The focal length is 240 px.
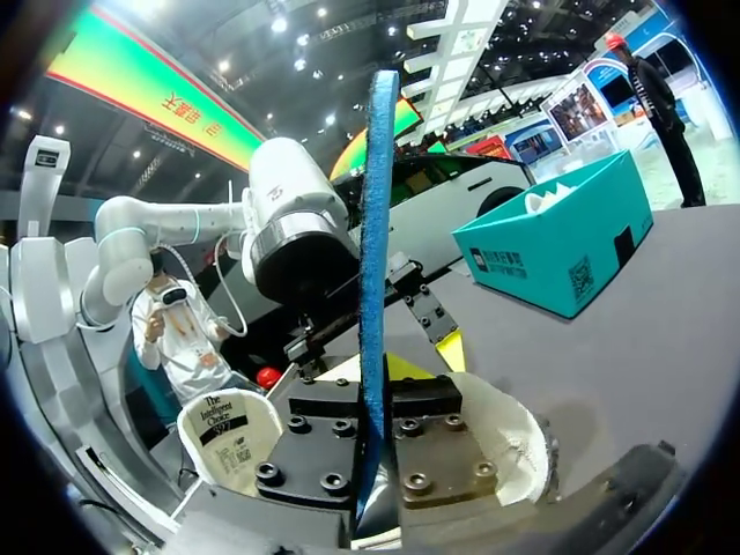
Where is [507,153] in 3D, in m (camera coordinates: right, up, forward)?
(3.777, 3.242, 5.768)

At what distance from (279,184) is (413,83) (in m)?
7.430

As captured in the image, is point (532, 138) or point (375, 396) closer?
point (375, 396)

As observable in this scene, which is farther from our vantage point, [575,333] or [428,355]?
[428,355]

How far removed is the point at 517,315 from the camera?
12.91 inches

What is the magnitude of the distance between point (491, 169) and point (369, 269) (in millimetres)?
2933

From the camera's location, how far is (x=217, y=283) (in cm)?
277.3

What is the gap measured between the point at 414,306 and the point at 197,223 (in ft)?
1.847

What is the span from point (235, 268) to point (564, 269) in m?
3.107

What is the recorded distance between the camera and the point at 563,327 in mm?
226

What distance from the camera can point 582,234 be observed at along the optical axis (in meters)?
0.216

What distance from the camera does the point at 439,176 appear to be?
2495mm

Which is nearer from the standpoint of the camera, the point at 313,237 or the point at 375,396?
the point at 375,396

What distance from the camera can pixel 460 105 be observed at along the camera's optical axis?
6.146 meters

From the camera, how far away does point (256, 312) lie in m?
2.592

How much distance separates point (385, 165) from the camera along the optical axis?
0.073 m

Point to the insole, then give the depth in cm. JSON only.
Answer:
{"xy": [376, 253], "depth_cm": 7.4}

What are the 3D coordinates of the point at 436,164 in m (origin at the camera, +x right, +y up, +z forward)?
(0.671, 1.114, 2.477)
